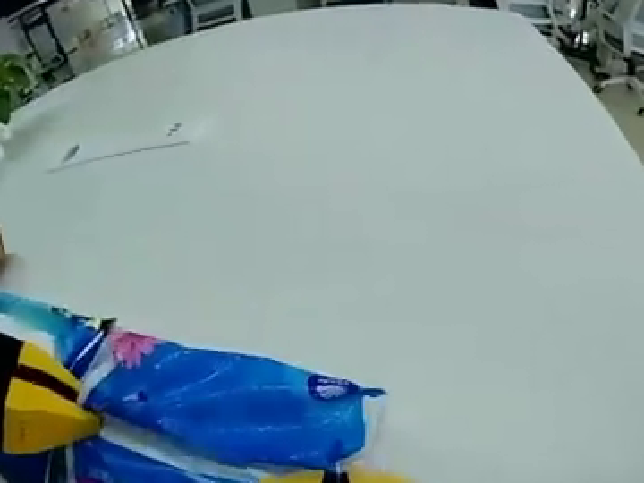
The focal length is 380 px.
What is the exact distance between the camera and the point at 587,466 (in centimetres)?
11.4

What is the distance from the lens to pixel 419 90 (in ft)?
1.202

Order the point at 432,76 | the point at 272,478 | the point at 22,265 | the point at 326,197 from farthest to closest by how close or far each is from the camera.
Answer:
the point at 432,76
the point at 22,265
the point at 326,197
the point at 272,478

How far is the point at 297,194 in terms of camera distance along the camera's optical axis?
0.896 feet

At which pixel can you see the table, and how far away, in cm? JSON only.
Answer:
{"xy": [440, 222], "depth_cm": 22.9}

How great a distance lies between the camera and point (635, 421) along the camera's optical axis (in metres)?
0.120

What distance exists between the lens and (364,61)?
0.451m

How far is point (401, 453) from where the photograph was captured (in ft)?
0.460

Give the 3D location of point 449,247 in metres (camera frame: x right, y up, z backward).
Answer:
(0.075, -0.002, -0.214)

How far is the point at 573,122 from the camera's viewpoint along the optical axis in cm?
29.9

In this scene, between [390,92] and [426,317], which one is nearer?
[426,317]

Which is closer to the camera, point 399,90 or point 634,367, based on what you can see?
point 634,367

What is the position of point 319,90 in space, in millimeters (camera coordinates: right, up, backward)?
(-4, 171, -400)

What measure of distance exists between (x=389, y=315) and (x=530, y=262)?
92 millimetres

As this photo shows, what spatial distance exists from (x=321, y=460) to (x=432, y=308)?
0.110 m

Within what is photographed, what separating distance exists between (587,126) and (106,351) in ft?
1.394

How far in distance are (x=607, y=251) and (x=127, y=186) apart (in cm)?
40.9

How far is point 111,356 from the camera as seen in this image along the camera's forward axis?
0.148 metres
